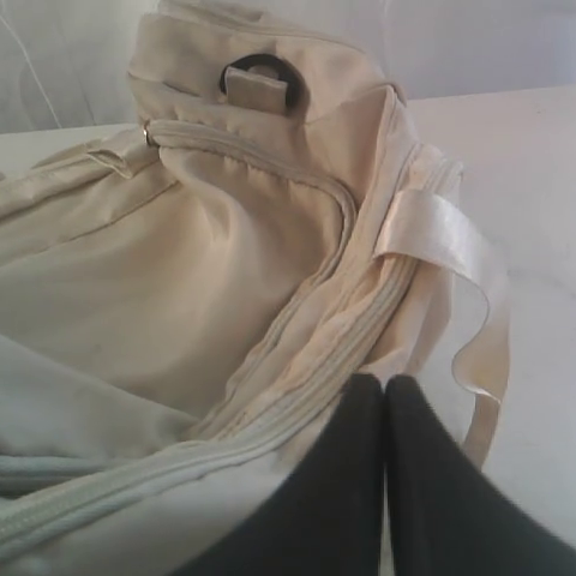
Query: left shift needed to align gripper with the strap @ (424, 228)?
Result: no
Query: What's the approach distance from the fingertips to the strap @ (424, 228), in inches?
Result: ~5.5 in
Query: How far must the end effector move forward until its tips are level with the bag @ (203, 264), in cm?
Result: ~23.9 cm
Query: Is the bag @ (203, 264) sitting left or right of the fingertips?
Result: left
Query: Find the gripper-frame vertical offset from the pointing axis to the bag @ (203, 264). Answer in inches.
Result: 2.1 in down
